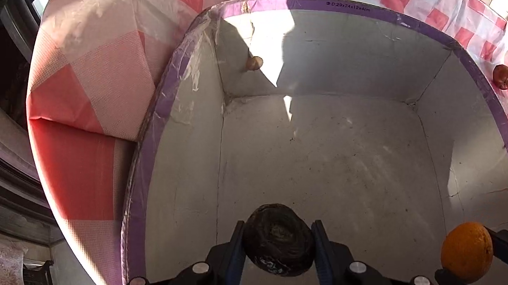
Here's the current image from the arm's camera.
Query: narrower than 80 mm, the dark wrinkled fruit?
Result: Yes
Query: How far is the dark wrinkled fruit at x=279, y=244 located from the white cardboard box at x=352, y=161, in mm? Just the number.
Result: 140
